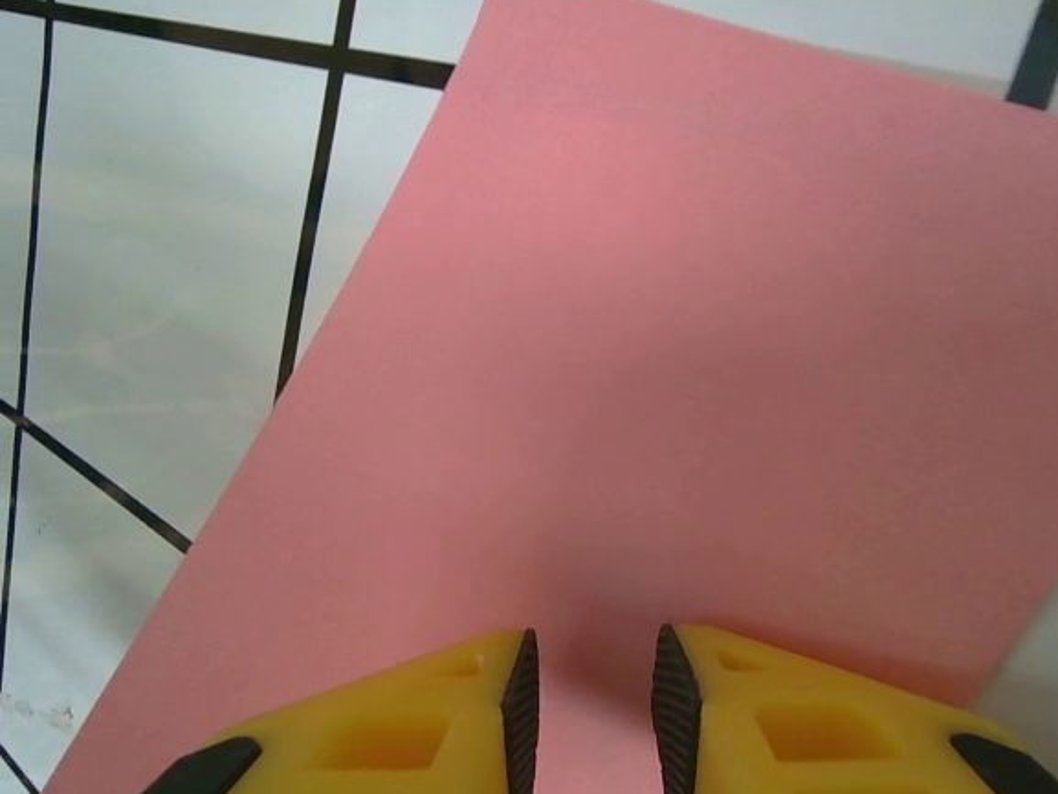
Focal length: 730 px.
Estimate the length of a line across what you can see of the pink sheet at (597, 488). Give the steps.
True size: about 10.7 cm
Edges: (319, 334), (969, 694)
Apparent size = sqrt((969 - 319)^2 + (694 - 334)^2) = 743 px
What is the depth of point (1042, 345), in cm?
7.1
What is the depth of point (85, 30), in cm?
15.7
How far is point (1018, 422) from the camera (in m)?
0.073
